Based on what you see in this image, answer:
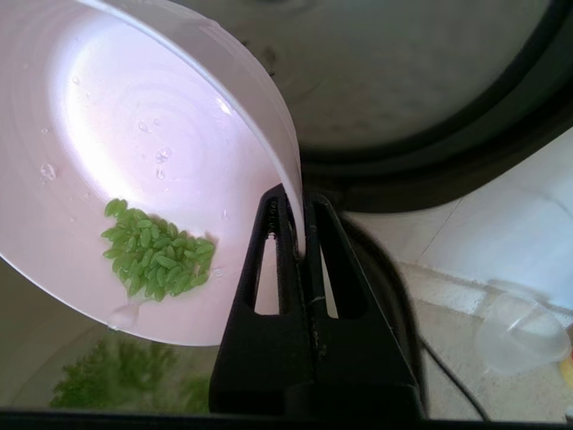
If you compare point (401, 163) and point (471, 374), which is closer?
point (401, 163)

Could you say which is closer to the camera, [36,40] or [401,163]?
[36,40]

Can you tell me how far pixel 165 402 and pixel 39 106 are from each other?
0.228 metres

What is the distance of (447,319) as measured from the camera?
0.492 metres

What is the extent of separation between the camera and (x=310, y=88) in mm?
203

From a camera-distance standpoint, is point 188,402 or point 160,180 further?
point 188,402

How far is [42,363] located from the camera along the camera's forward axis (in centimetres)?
26.0

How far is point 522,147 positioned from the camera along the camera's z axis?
18.0cm

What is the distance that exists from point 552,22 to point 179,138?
14.4 cm

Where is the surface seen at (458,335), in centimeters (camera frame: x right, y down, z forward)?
(20.5, 14.5, 47.6)

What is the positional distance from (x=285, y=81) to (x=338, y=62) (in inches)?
1.19

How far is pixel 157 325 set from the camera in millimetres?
157

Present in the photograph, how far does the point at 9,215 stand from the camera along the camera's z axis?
14.1 centimetres

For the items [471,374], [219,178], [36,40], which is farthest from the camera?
[471,374]

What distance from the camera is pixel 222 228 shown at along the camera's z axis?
171 mm

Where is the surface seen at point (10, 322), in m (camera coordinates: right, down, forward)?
(-0.175, 0.068, 0.228)

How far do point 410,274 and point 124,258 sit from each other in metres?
0.409

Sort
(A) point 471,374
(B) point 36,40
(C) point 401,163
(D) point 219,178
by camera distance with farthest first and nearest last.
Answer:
1. (A) point 471,374
2. (C) point 401,163
3. (D) point 219,178
4. (B) point 36,40

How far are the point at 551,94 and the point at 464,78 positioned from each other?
33mm

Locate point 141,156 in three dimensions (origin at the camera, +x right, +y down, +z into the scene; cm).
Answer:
(-6.3, -2.5, 16.0)

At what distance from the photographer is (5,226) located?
0.458ft

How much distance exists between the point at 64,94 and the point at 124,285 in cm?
8.1

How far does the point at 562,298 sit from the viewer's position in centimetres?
50.4
